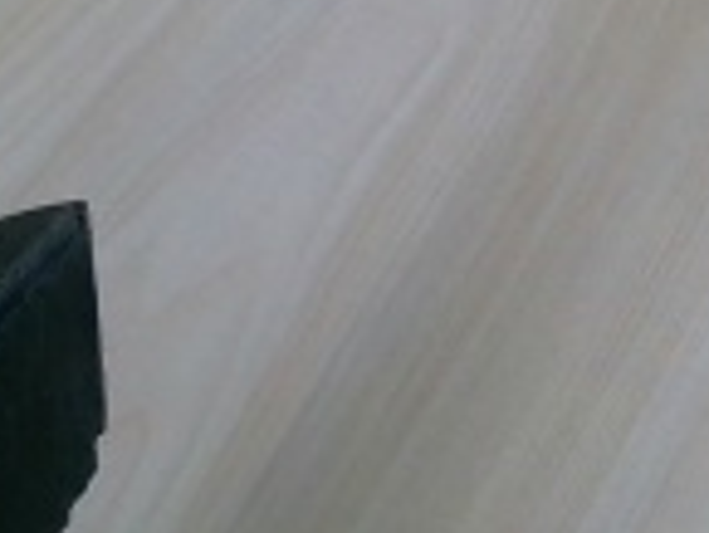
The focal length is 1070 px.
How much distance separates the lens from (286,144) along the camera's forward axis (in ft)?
0.815

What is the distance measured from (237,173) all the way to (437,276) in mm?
52

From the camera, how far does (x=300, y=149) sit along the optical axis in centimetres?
24.8

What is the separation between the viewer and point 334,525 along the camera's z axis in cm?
22.1

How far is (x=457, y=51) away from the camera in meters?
0.257

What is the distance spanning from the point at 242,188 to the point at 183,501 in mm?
70

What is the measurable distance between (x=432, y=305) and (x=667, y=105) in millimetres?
78

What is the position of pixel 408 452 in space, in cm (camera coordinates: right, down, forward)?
(1.2, 3.9, 22.6)

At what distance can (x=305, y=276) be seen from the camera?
23.8 cm

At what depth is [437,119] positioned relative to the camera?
0.251 meters

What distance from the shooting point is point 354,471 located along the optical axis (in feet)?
0.737

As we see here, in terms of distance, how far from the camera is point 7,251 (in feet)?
0.283

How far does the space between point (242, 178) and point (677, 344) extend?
10.5cm

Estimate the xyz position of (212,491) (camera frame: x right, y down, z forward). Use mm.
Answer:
(-29, 46, 223)

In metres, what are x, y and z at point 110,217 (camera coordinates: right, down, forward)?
(-0.054, -0.011, 0.242)

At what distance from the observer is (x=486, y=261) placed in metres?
0.240

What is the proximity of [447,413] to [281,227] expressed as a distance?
5.6cm

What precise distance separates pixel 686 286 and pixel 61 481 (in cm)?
18.0
